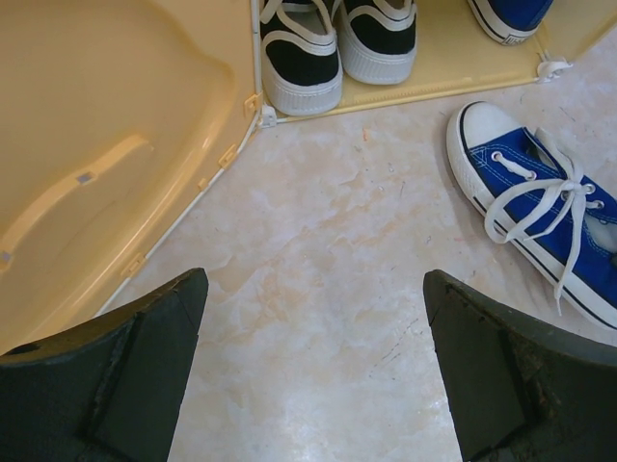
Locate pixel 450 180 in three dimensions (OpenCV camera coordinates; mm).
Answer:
(141, -53, 387)

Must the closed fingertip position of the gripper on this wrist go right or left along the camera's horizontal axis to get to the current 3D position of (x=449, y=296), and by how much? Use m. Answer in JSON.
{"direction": "right", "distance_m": 0.043}

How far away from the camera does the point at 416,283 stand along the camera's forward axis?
1.163 ft

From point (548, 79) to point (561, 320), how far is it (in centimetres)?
27.4

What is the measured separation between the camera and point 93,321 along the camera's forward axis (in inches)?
3.73

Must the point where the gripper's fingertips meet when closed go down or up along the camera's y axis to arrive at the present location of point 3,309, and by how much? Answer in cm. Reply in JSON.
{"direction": "down", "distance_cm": 2.5}

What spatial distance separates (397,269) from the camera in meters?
0.356

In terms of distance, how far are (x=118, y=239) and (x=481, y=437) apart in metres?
0.254

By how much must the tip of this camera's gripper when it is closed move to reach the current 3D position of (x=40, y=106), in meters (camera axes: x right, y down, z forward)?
(-0.120, -0.074, 0.012)

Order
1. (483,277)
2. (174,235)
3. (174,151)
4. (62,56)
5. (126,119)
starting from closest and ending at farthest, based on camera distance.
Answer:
(62,56), (126,119), (174,151), (174,235), (483,277)

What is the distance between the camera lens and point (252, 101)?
31.5 cm

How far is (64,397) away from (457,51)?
479 millimetres

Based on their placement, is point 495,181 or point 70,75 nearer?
point 70,75

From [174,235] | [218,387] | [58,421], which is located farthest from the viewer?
[174,235]

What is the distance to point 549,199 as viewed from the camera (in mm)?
331

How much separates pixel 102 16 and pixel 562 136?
452 millimetres

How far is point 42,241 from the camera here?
206 mm

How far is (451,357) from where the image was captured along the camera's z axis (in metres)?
0.119

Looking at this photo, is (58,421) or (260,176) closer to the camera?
(58,421)

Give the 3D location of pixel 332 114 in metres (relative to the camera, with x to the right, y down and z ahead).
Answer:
(0.019, -0.122, 0.388)

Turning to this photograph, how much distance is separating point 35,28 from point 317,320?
0.892 ft

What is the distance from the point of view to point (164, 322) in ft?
0.360

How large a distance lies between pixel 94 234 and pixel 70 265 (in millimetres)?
24

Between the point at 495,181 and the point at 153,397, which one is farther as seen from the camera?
the point at 495,181

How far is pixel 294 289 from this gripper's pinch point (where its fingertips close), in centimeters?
19.4

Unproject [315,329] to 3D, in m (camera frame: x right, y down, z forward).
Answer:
(0.002, 0.087, 0.333)

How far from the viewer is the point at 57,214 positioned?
205 mm
